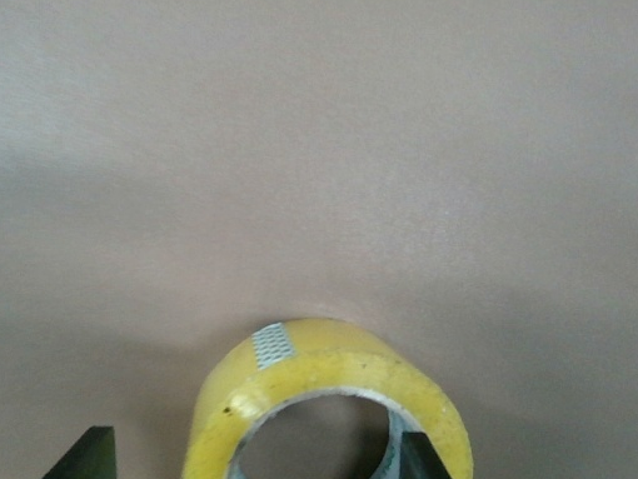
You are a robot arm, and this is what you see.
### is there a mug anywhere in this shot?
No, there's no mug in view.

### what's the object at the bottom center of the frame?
It's a roll of yellowish packing tape.

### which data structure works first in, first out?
A queue

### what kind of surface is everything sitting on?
A plain, smooth greyish-beige surface

